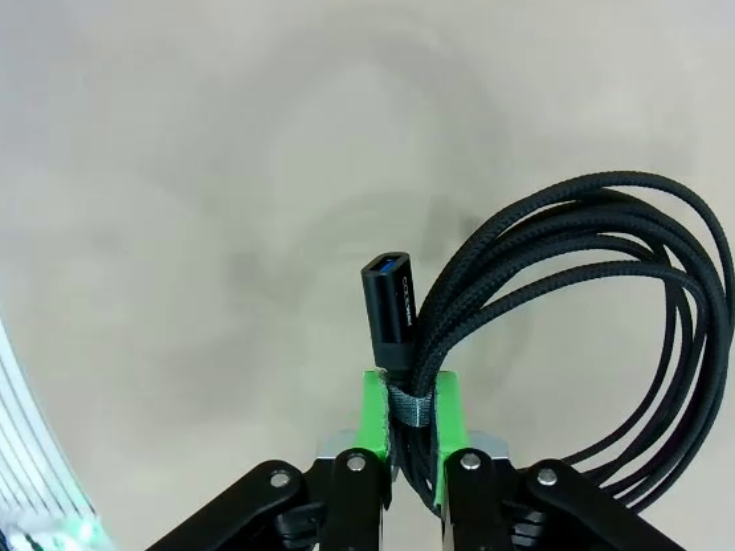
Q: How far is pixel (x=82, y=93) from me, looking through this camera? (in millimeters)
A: 201
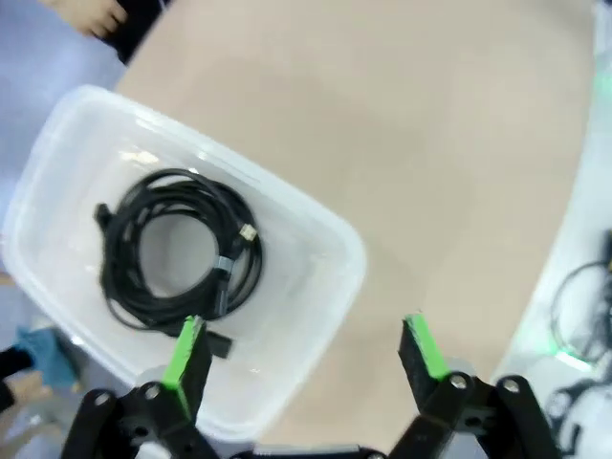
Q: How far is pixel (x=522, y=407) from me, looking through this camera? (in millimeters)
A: 79
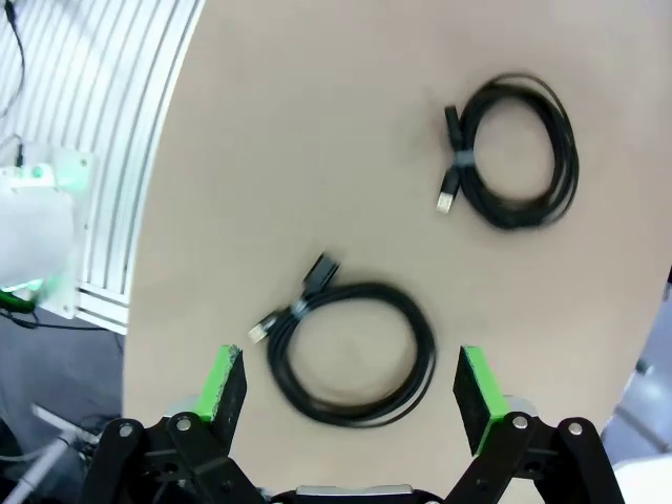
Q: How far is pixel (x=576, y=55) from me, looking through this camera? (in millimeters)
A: 294
